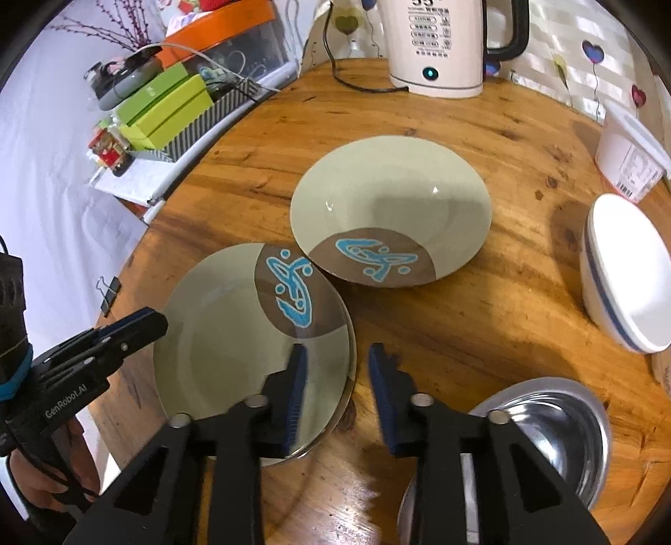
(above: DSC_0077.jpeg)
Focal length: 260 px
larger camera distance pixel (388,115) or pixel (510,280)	Pixel (388,115).
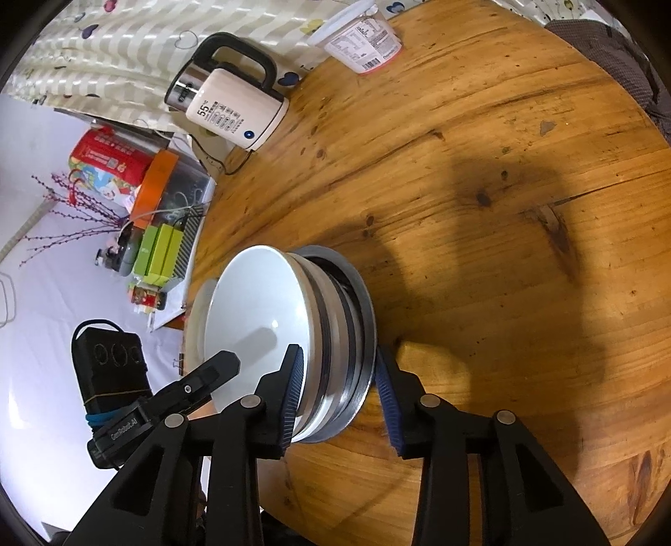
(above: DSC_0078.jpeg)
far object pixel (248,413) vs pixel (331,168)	Pixel (331,168).
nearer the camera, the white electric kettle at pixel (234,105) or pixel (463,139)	Pixel (463,139).
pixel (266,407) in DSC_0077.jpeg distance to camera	7.3 centimeters.
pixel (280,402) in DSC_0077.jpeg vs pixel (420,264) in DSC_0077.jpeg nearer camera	Pixel (280,402) in DSC_0077.jpeg.
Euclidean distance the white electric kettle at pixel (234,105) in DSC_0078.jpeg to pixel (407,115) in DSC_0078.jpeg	35.4 centimeters.
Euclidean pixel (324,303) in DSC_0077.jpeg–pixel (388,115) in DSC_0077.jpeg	24.5 centimeters.
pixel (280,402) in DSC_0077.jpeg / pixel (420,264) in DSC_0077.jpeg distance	11.4 centimeters.
